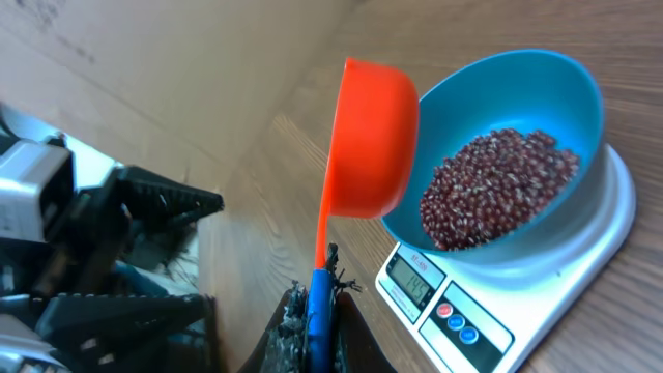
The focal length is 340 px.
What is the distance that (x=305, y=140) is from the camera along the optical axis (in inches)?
28.59

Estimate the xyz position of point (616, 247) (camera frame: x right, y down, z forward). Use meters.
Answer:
(0.194, 0.042, 0.224)

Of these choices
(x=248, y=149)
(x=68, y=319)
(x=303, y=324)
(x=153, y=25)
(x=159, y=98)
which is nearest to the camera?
(x=303, y=324)

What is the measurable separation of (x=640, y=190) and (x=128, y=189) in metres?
0.38

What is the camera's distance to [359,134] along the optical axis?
0.11 metres

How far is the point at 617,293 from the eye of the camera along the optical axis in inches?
8.64

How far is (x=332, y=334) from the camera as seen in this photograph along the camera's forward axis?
0.07 metres

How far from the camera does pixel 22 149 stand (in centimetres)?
17.9

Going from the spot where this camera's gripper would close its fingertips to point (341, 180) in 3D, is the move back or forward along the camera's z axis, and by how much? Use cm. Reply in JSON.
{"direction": "forward", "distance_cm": 1.9}

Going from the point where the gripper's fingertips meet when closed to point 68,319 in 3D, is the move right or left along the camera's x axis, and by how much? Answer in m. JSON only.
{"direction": "left", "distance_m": 0.136}

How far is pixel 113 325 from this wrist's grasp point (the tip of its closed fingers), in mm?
158

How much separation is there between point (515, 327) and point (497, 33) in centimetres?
37.3

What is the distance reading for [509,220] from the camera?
23.8 cm

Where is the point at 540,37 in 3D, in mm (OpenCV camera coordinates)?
(241, -168, 381)

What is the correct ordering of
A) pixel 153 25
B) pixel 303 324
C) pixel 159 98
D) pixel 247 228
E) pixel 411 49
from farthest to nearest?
1. pixel 159 98
2. pixel 153 25
3. pixel 247 228
4. pixel 411 49
5. pixel 303 324

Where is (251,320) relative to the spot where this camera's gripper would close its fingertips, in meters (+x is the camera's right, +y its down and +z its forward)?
(-0.122, 0.179, 0.435)

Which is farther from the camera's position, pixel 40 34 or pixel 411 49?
pixel 40 34

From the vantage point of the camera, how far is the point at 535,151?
26.1 cm

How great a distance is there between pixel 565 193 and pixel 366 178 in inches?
4.96

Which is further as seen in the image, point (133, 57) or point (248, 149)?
point (248, 149)

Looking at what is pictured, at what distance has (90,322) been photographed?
0.586ft

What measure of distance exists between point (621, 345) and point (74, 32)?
1.04m

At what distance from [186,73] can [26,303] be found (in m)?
0.79

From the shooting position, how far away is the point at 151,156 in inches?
36.41

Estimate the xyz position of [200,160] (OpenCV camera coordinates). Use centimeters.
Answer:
(-37.2, -7.2, 97.4)

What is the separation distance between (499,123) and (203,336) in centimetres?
53.8
